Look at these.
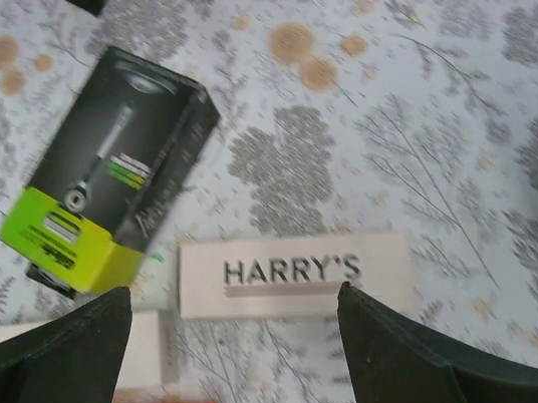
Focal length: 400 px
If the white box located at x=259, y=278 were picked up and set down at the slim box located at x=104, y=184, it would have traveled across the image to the left.
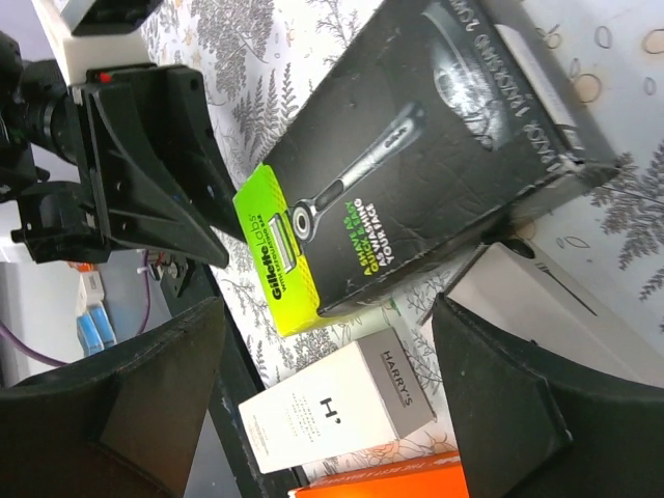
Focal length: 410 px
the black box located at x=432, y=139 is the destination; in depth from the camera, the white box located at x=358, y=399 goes closer
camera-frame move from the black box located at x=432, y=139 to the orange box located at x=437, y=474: 1 inch right, 6 inches down and 2 inches forward
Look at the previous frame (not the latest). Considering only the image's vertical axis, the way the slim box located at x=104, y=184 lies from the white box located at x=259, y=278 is up.
